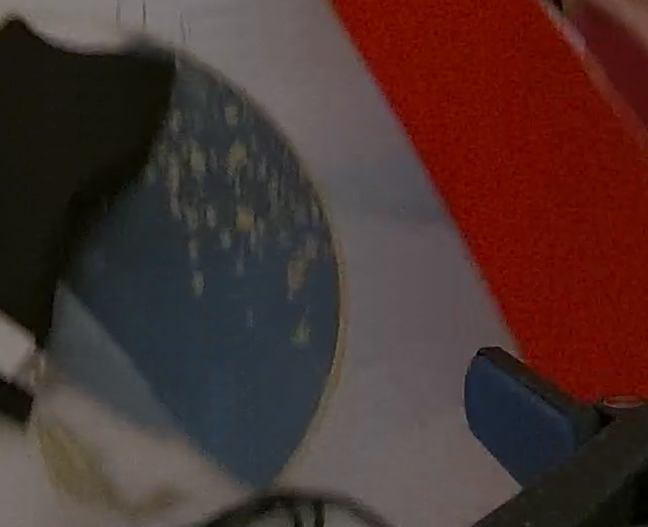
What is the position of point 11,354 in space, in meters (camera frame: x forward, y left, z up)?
(0.220, 0.096, -0.030)

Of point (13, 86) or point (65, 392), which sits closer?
point (65, 392)

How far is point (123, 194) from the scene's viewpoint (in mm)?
274

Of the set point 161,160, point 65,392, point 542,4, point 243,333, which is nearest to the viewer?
point 542,4

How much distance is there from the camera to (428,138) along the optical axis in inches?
11.63

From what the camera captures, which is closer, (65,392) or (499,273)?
(65,392)

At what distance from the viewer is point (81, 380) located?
0.237m

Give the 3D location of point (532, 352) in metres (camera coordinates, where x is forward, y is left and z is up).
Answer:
(0.267, -0.076, -0.033)

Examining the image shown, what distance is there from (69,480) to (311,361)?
0.090 m

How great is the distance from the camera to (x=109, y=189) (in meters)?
0.267

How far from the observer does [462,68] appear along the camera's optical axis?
257 millimetres

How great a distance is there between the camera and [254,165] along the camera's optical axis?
29.2cm

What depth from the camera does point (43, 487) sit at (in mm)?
218

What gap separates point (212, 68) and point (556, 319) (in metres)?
0.176

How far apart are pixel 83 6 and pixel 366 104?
5.36 inches

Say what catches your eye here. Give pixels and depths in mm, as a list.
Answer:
- black cloth [42, 151]: 256 mm

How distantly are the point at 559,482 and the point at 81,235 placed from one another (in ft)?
0.713

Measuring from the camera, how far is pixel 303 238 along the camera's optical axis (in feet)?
0.922
